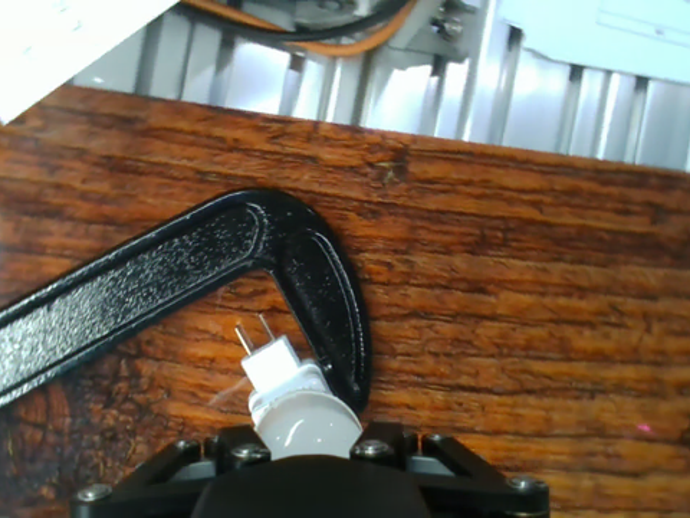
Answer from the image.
does pixel [29, 338] sit closer to the lens than the light bulb near [295, 407] does
no
What's the depth of the wooden table near [549, 317] in this frame? In cm, please. Number only.
38.1
Which has the larger depth value, pixel [196, 330] or pixel [98, 45]?
pixel [196, 330]
